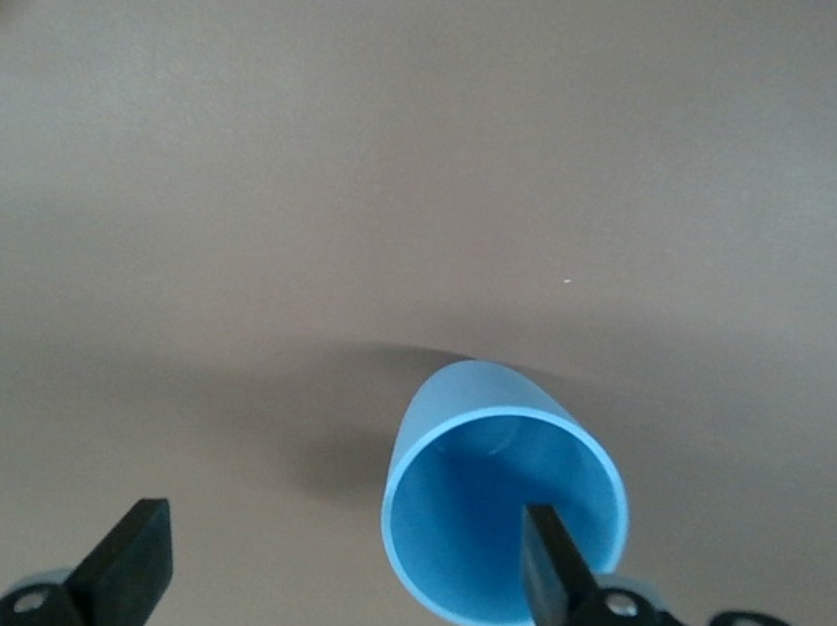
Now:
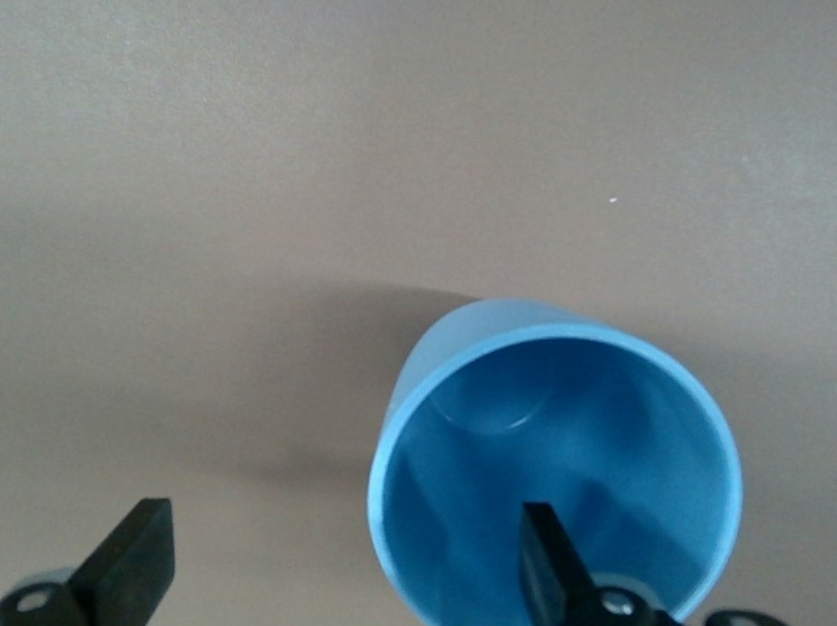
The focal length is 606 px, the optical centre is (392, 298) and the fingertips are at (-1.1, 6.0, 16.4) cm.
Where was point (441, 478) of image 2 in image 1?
[435, 495]
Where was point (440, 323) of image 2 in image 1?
[435, 377]
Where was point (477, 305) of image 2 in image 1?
[466, 367]
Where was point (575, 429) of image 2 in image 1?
[538, 452]
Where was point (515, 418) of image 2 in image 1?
[492, 445]
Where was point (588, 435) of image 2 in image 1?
[548, 456]
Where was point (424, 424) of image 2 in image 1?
[424, 456]
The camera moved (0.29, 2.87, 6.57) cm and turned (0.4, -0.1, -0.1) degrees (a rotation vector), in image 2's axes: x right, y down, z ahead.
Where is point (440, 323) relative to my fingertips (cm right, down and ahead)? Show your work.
Same point in image 1: (435, 377)
Lens distortion: small
Without the rotation = (435, 377) rotated by (-0.4, 0.1, 0.1) degrees = (436, 381)
Disparity in y = 381 - 323 = 58 px
Pixels from centre = 381 - 298 = 83 px
Depth = (focal length · move down - pixels from centre · move ahead) / disparity = (606 · 2.87 - 83 · 6.57) / 58 = (1739.22 - 545.31) / 58 = 1193.91 / 58 = 20.6 cm
Right of the camera = (x - centre x) · depth / focal length = (440 - 392) · 20.6 / 606 = 1.6 cm
Down from the camera = (y - centre y) · depth / focal length = (323 - 298) · 20.6 / 606 = 0.8 cm
Offset = (right, down, depth) - fingertips = (1.6, 0.8, 20.6) - (-1.1, 6.0, 16.4) = (2.7, -5.2, 4.2) cm
Would the fingertips close on that exact spot? no
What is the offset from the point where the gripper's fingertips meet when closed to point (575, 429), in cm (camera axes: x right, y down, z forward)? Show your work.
Same point in image 1: (538, 452)
Lens distortion: small
Without the rotation = (538, 452) rotated by (-0.4, 0.1, 0.1) degrees = (539, 457)
Disparity in x = 539 - 575 = -36 px
Pixels from centre = 539 - 392 = 147 px
Depth = (focal length · move right - pixels from centre · move ahead) / disparity = (606 · 0.29 - 147 · 6.57) / (-36) = (175.74 - 965.79) / (-36) = -790.05 / (-36) = 21.9 cm
Right of the camera = (x - centre x) · depth / focal length = (575 - 392) · 21.9 / 606 = 6.6 cm
Down from the camera = (y - centre y) · depth / focal length = (429 - 298) · 21.9 / 606 = 4.7 cm
Offset = (right, down, depth) - fingertips = (6.6, 4.7, 21.9) - (-1.1, 6.0, 16.4) = (7.7, -1.3, 5.5) cm
Would the fingertips close on that exact spot? no
